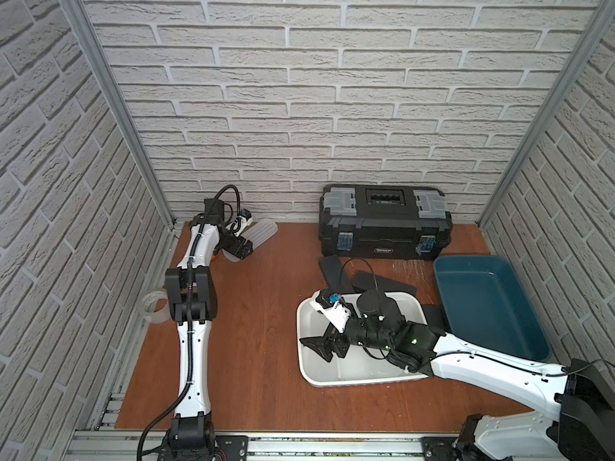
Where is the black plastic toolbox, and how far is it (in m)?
(357, 220), 0.998 m
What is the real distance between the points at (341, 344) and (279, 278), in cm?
44.5
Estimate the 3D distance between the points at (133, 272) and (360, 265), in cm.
73.0
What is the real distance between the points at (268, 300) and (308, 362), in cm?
24.0
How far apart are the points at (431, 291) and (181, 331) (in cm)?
74.9
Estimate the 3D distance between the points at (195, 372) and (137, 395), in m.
0.288
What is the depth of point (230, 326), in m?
0.967
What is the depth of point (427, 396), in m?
0.844
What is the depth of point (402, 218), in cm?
100.7
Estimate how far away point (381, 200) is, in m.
1.059
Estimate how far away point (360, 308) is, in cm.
59.8
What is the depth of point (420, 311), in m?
0.920
